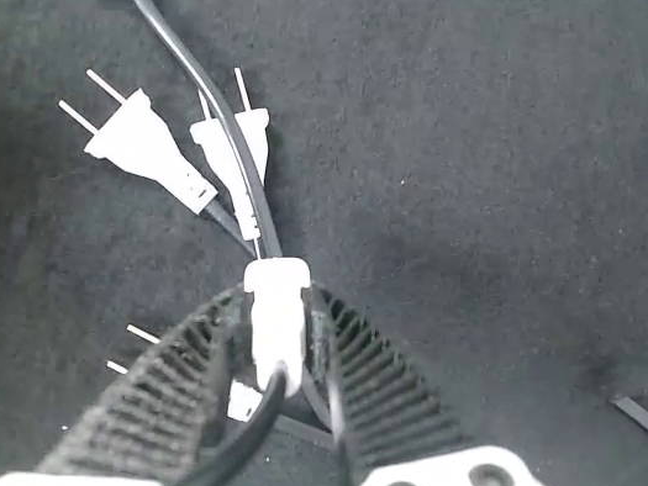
- Please report the distance between the lens and the spot at pixel (159, 244). No need to be exact.
- 178mm.
- Distance, the spot at pixel (525, 0) to the spot at pixel (419, 286)? No need to be exact.
- 102mm.
- Tell me how far into the scene the spot at pixel (448, 480) sits, measured from the camera. No need to be exact.
- 78mm.
